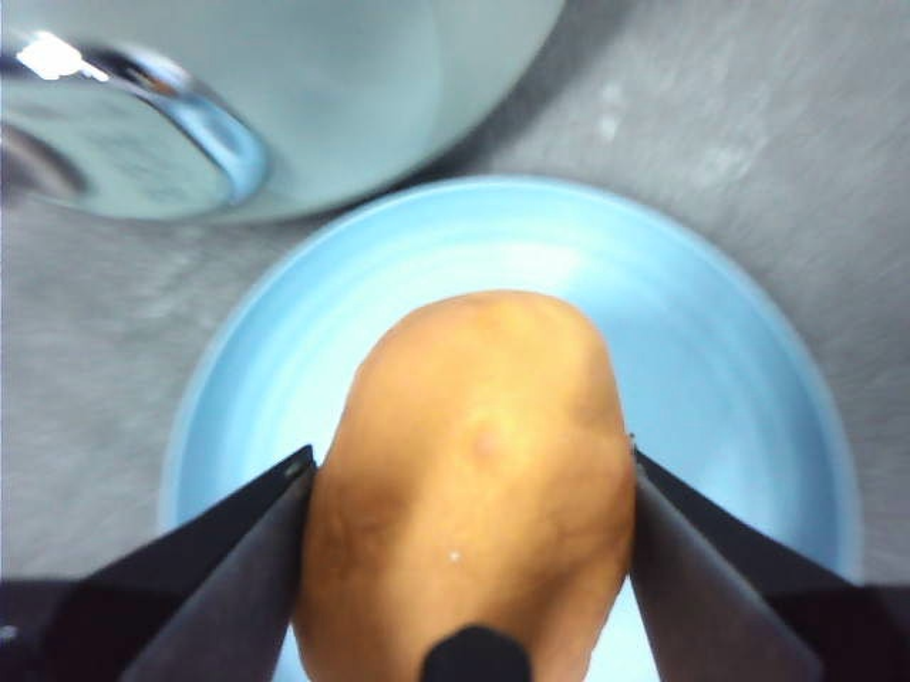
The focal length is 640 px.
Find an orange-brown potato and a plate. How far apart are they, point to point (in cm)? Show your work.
Orange-brown potato: pixel (472, 500), depth ≈ 9.0 cm
Plate: pixel (728, 404), depth ≈ 21.0 cm
Gap in the image plane ≈ 8.5 cm
Depth gap = 21.0 − 9.0 = 12.0 cm
Total distance = √(gap in the image plane² + depth gap²) = √(8.5² + 12.0²) = 14.7 cm
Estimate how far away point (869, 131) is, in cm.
23.4
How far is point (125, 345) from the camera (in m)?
0.24
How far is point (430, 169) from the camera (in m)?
0.24
